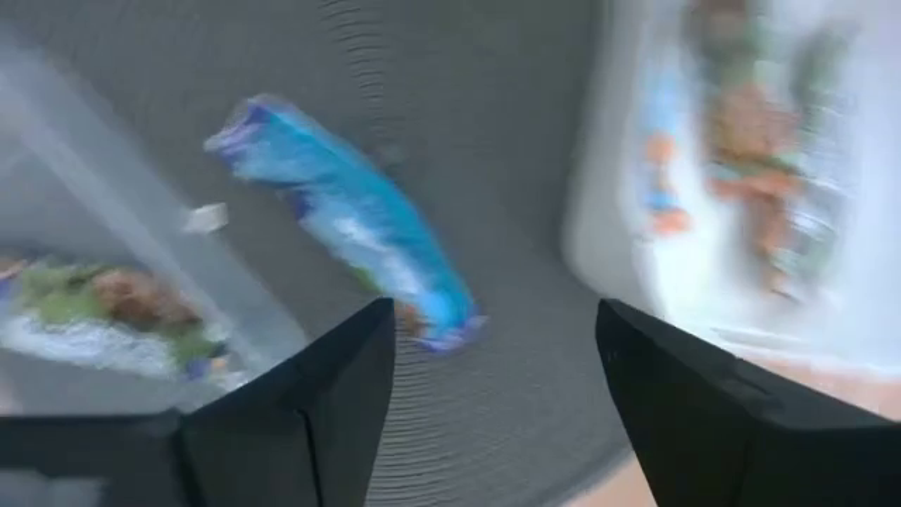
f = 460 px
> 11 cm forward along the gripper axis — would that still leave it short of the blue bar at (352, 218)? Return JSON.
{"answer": false}
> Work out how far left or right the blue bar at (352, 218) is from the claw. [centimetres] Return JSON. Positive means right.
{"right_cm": -5.1}
